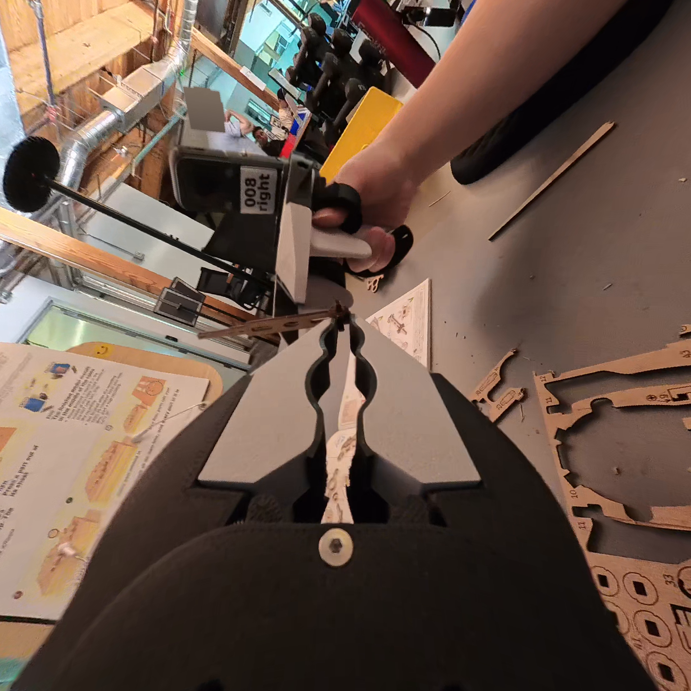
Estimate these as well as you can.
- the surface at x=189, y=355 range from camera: 4.102 m
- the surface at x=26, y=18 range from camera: 2.895 m
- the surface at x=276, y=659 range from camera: 0.039 m
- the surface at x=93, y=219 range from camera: 4.534 m
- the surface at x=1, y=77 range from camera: 1.959 m
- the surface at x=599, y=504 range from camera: 0.137 m
